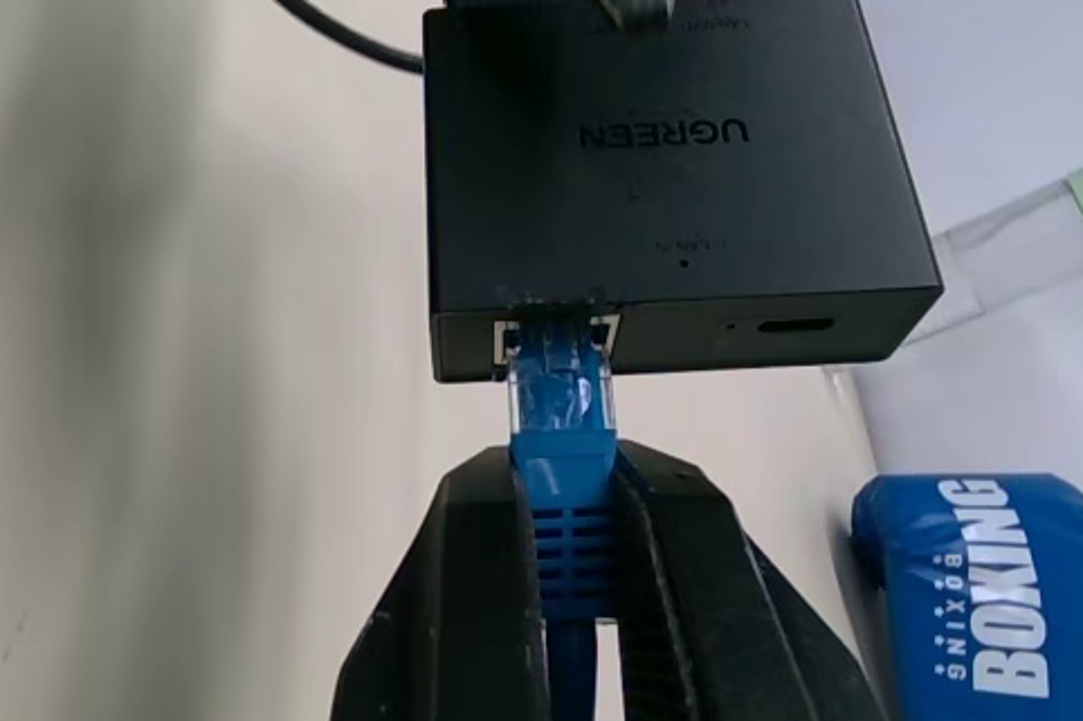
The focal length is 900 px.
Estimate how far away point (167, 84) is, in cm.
22.6
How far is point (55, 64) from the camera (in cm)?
19.9
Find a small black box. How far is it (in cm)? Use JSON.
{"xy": [699, 185], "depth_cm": 11.5}
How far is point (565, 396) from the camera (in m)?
0.104
